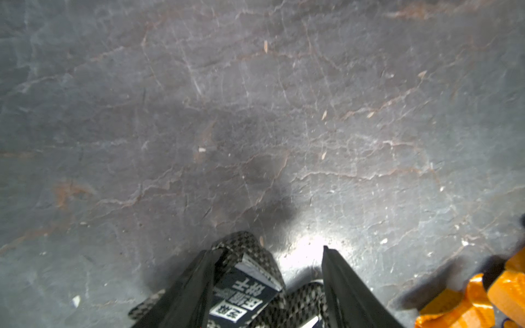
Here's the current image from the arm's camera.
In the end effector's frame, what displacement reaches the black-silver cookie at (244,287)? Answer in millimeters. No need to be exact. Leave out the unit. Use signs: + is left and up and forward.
[11, -11, -5]
